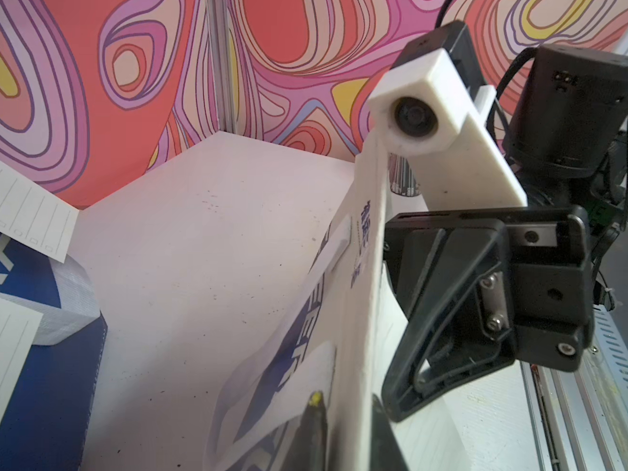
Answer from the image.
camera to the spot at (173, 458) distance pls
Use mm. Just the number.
305

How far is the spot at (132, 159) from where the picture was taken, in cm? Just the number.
66.7

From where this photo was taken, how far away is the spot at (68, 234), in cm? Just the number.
28.4

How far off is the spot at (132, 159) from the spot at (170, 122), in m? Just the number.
0.123

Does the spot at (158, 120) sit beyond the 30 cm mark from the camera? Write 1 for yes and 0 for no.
1

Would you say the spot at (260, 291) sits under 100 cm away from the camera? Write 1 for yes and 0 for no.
1

